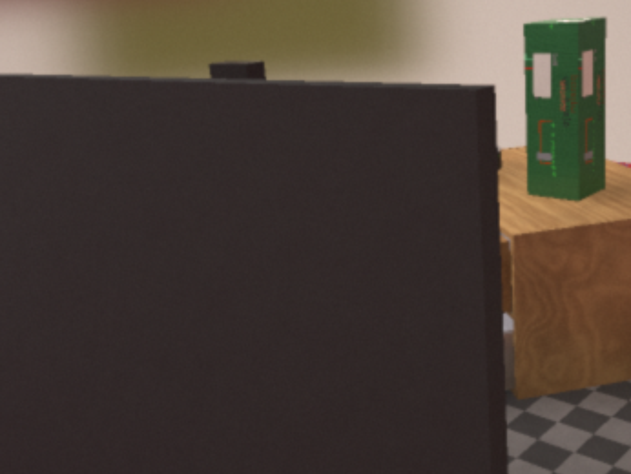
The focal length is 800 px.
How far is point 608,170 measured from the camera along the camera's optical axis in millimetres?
1065

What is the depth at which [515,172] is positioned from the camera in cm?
110.4

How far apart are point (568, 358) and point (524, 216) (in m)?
0.167

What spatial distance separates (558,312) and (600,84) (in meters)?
0.281

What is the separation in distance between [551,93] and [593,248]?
194 millimetres

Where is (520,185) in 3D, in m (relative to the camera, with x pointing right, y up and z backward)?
(0.270, 0.068, -1.034)

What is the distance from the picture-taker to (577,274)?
2.820 feet

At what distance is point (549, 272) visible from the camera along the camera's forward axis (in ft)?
2.803

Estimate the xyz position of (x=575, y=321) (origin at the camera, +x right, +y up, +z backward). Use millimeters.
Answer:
(289, -94, -875)

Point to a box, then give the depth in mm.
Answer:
(566, 106), 911 mm

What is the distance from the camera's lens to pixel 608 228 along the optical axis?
0.850 meters

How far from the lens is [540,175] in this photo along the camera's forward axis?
0.962m

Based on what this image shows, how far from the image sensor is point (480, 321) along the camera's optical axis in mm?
492

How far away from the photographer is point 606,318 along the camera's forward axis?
880 mm
